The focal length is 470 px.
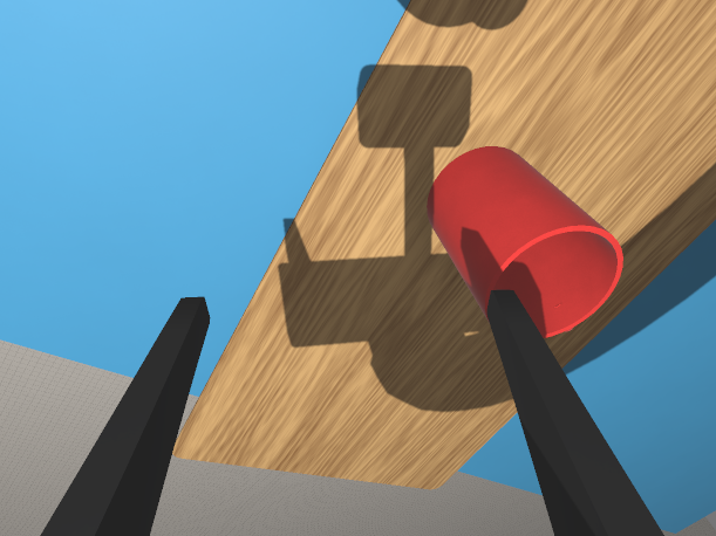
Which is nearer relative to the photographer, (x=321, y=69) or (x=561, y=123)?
(x=321, y=69)

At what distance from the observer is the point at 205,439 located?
40.3 centimetres

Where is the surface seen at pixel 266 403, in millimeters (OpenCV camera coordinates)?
(-76, 113, 390)

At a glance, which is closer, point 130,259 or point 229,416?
point 130,259

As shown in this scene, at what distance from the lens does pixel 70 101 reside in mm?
233

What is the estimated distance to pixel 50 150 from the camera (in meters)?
0.244

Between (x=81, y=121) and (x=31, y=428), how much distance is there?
1.536 m

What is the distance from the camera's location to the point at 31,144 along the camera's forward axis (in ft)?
0.791

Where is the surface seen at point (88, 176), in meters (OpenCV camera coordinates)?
(-0.148, -0.050, 0.256)

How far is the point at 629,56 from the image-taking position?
26.9 centimetres

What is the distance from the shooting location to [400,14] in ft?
0.775

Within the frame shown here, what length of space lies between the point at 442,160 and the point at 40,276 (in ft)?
0.841

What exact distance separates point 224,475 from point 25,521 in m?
0.700

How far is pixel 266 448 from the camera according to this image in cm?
42.7

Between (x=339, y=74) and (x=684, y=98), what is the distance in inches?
8.73

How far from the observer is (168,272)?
30.1 cm

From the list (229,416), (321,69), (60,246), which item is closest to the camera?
(321,69)
